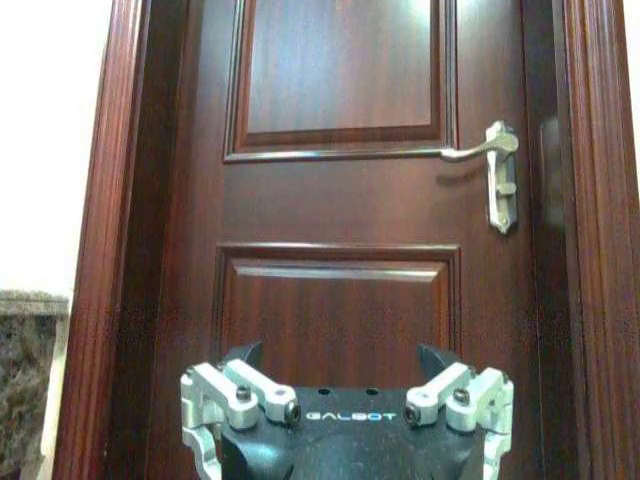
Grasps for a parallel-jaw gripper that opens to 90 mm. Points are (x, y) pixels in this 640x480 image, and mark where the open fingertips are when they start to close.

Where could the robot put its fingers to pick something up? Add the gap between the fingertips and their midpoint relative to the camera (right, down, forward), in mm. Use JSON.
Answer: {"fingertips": [[466, 177], [490, 134]], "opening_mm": 70, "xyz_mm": [259, -110, 552]}

